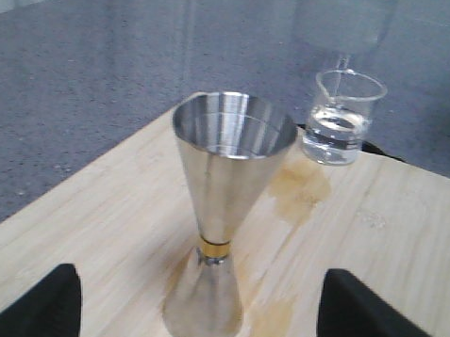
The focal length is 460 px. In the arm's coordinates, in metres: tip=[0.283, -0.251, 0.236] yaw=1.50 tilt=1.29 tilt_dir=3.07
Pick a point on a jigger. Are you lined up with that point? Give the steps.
Jigger: pixel (222, 215)
Where the gripper would land if lowered straight down: below the image
Error right in the image ≈ 0.009 m
Error up in the image ≈ 0.061 m
Image right, in the arm's axes = (cos(yaw), sin(yaw)) = (cos(1.50), sin(1.50)) = (0.071, 0.997)
Image up, in the arm's axes = (-sin(yaw), cos(yaw)) = (-0.997, 0.071)
Move = error right * image right + error up * image up = 0.009 * (0.071, 0.997) + 0.061 * (-0.997, 0.071) = (-0.060, 0.013) m
New position = tip + move = (0.283, -0.251) + (-0.060, 0.013) = (0.223, -0.238) m
Length of the move = sqrt((-0.060)^2 + 0.013^2) = 0.061 m
Lined up (within 0.02 m)? 0.061 >= 0.02, so no
